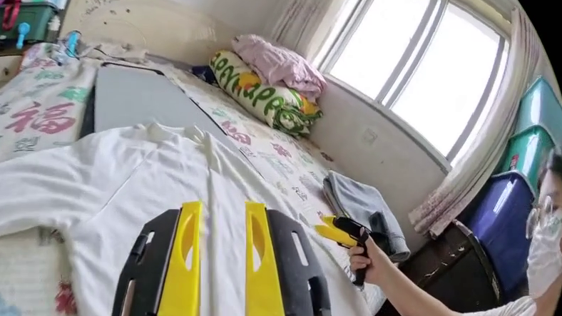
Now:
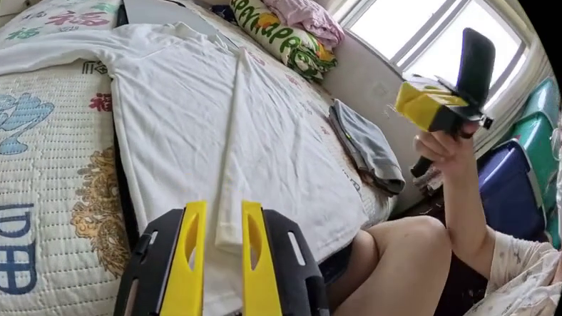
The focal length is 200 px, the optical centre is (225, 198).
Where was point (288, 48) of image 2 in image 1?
[272, 110]
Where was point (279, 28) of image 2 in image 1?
[261, 88]
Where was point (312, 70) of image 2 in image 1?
[298, 126]
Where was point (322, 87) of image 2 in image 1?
[310, 141]
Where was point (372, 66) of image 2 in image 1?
[358, 111]
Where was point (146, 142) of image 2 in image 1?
out of view
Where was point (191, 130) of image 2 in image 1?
out of view
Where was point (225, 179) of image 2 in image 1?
out of view
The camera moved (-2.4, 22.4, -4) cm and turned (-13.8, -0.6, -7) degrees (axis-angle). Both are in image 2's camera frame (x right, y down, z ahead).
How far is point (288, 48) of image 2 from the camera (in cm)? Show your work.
In image 1: (272, 110)
Lens distortion: too large to triangulate
Depth by eye ≈ 115.0 cm
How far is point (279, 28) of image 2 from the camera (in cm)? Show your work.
In image 1: (261, 88)
Lens distortion: too large to triangulate
Depth by eye ≈ 115.0 cm
